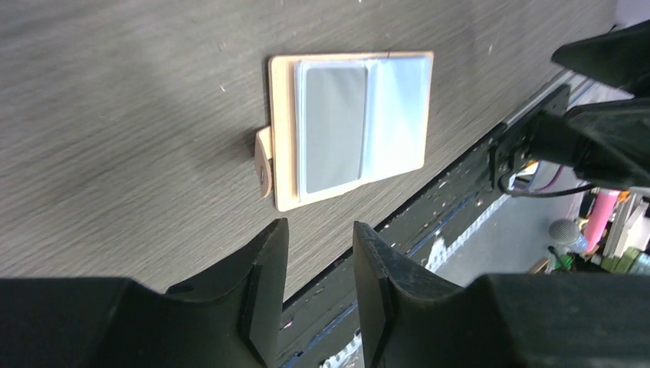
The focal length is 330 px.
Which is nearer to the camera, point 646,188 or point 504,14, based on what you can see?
point 504,14

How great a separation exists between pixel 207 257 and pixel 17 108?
0.123 meters

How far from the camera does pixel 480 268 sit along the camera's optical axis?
0.509m

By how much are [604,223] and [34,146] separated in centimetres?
102.4

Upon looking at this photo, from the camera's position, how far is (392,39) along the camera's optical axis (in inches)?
9.89

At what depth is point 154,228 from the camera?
189 millimetres

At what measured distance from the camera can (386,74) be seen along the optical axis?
0.809ft

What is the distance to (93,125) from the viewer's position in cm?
15.5

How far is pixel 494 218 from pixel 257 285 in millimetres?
477

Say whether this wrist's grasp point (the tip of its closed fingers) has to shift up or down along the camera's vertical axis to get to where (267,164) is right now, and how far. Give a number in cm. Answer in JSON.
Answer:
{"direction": "up", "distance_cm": 3.1}

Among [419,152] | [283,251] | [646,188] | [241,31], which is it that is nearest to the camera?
[283,251]

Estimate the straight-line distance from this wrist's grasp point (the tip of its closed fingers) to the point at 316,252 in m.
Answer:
0.134

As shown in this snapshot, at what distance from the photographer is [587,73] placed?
0.808 feet

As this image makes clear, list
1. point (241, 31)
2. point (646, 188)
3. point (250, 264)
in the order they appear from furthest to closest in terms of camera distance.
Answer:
point (646, 188) → point (241, 31) → point (250, 264)

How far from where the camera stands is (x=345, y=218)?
286mm

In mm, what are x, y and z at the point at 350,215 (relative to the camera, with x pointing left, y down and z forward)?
(-22, 26, 288)

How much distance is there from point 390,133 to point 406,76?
0.046 metres

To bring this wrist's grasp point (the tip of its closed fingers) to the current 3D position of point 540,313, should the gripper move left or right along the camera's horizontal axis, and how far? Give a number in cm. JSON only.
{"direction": "right", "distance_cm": 2.4}

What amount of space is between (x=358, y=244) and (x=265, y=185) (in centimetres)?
11.1

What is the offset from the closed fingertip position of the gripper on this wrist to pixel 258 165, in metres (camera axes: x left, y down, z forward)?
(0.039, -0.031, 0.062)

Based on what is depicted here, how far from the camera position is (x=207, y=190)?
0.658 feet

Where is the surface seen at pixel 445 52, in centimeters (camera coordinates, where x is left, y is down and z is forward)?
(-10.8, -11.8, 29.4)

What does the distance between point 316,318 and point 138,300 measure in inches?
11.50

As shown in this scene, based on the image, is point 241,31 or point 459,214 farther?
point 459,214

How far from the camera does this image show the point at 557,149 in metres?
0.411

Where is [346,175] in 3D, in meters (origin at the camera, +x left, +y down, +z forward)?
(-0.016, -0.007, 0.254)

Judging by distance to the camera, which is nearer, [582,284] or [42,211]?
[582,284]
